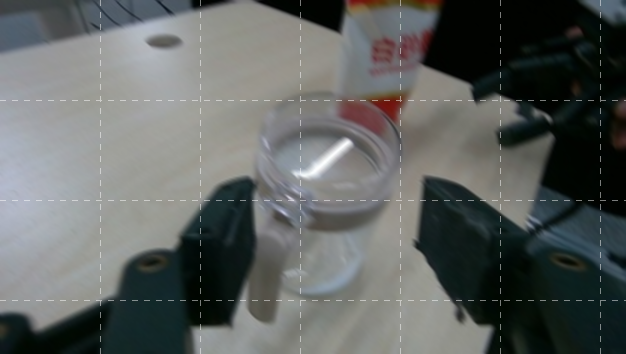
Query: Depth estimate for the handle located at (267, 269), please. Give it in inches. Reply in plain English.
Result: Around 6 inches.
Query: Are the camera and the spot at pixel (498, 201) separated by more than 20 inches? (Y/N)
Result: N
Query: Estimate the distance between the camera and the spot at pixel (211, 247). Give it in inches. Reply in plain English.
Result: About 3 inches from the camera.
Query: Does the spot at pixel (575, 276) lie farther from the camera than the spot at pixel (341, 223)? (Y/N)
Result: N
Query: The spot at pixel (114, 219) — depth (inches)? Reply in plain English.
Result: About 10 inches from the camera.
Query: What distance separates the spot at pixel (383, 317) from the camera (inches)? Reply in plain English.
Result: 9 inches from the camera.
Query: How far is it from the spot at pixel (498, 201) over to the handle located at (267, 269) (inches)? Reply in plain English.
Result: I get 10 inches.
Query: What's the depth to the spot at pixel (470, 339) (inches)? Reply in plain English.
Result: About 8 inches from the camera.
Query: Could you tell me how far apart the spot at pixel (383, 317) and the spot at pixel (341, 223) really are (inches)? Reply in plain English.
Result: It's about 4 inches.
